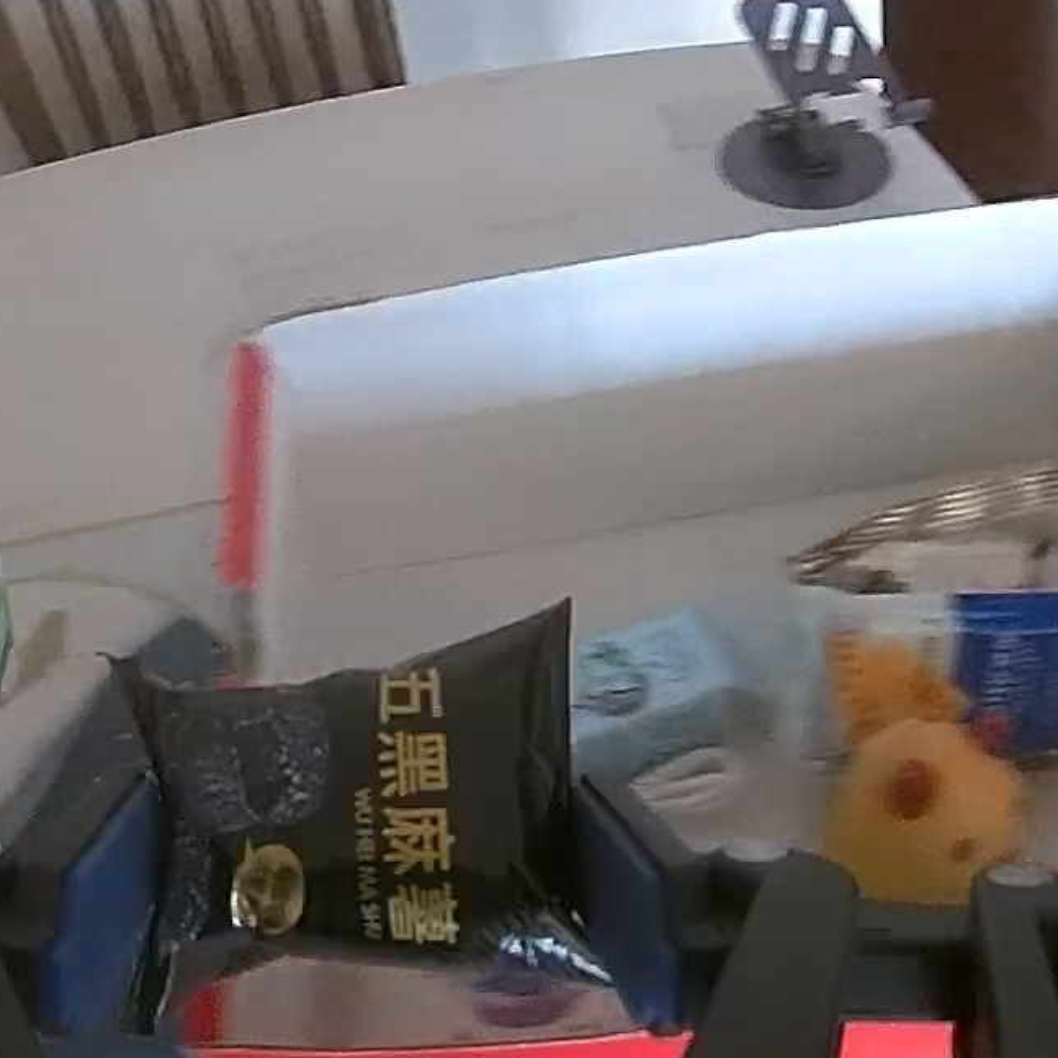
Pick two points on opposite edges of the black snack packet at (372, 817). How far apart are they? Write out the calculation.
True span ≈ 3.3 cm
Edges: (353, 671), (390, 953)
Apparent span = √((390 - 353)² + (953 - 671)²) = 284 px
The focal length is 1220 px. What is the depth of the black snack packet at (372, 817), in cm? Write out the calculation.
Distance = focal length · true span / apparent span = 1220 · 3.3 / 284 = 14.2 cm
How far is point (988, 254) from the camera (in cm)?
32.2
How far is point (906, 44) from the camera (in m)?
1.962
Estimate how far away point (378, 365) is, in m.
0.355
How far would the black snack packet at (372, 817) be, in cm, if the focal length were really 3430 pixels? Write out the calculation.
Distance = focal length · true span / apparent span = 3430 · 3.3 / 284 = 39.9 cm
